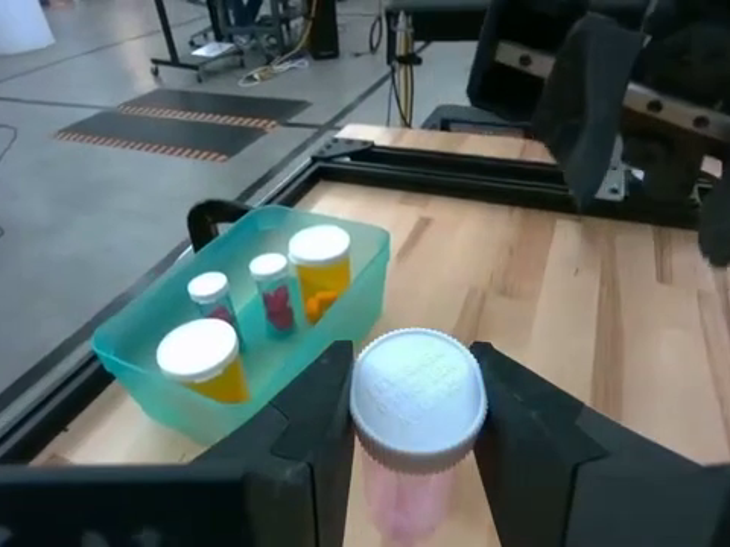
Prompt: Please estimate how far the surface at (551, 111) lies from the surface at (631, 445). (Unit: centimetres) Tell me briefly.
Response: A string stretched from the surface at (551, 111) to the surface at (631, 445) would measure 19.0 centimetres.

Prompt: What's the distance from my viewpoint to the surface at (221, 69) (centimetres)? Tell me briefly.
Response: The depth of the surface at (221, 69) is 408.0 centimetres.

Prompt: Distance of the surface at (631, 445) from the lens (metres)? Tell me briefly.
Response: In camera coordinates, the surface at (631, 445) has a depth of 0.062 metres.

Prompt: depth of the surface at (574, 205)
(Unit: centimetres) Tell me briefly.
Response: From the lens, the surface at (574, 205) is about 48.6 centimetres away.

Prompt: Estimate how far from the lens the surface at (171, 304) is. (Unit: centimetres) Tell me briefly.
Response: From the lens, the surface at (171, 304) is about 33.6 centimetres away.

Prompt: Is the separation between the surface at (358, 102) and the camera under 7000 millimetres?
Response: Yes.

